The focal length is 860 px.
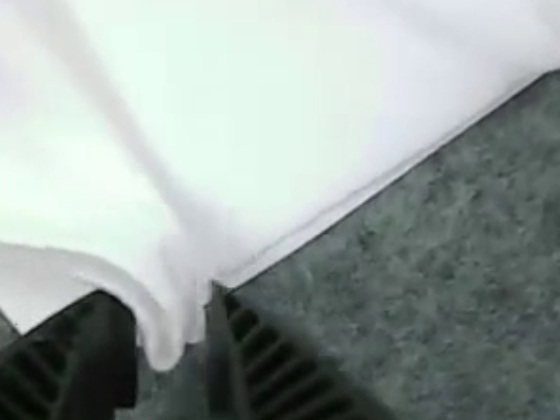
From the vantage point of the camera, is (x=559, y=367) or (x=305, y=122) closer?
(x=305, y=122)

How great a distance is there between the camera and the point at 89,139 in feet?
0.419

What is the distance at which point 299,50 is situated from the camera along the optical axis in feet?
0.432

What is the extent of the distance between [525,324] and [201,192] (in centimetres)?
6.7

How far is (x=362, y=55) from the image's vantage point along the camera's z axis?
13.4 cm

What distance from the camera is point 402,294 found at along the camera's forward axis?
0.505ft

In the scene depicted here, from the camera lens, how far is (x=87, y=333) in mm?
119

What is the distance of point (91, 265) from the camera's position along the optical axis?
131 millimetres

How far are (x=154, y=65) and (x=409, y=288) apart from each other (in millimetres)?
61

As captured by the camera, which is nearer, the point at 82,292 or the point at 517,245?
the point at 82,292

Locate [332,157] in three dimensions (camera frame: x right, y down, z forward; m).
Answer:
(0.008, -0.008, 0.138)

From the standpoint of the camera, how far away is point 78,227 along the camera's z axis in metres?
0.129

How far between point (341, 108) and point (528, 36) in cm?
2.9

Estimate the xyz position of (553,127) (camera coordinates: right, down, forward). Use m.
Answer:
(0.045, -0.014, 0.151)

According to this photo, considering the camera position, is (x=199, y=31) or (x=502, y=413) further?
(x=502, y=413)

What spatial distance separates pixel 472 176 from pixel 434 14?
1.22 inches

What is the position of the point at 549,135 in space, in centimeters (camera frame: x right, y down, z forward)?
(4.4, -1.2, 15.1)

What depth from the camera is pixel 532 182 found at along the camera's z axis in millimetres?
154

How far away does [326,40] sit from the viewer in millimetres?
132
